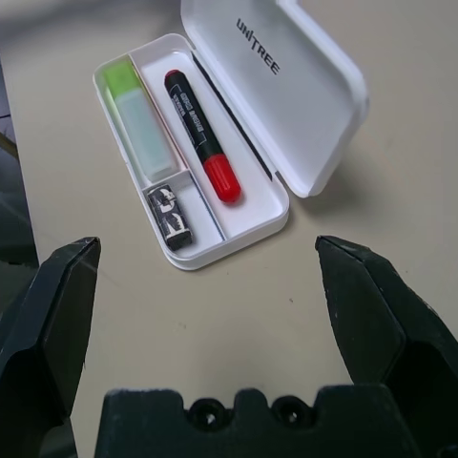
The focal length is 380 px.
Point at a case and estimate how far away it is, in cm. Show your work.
Location: (282, 95)
Edge pixels: (126, 163), (351, 61)
Apparent size = sqrt((351 - 126)**2 + (163 - 61)**2) = 247 px
Physical size ~ 15.9 cm
Depth = focal length * physical size / apparent size = 380 * 15.9 / 247 = 24.5 cm
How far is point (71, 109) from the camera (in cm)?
31.9
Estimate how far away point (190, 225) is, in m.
0.252
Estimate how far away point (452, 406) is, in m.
0.070
